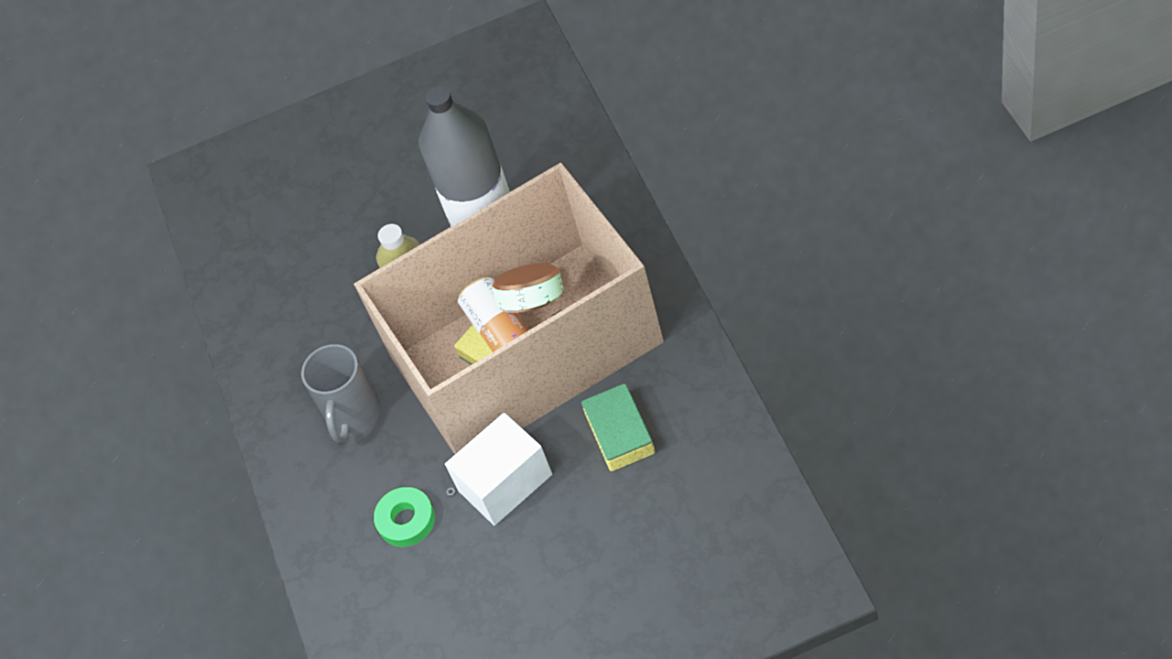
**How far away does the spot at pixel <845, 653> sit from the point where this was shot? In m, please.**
2.73 m

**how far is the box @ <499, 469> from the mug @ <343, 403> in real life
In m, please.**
0.23 m

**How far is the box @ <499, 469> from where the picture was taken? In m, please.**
2.14 m

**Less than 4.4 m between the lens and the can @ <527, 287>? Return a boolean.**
true

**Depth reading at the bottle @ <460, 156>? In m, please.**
2.20 m

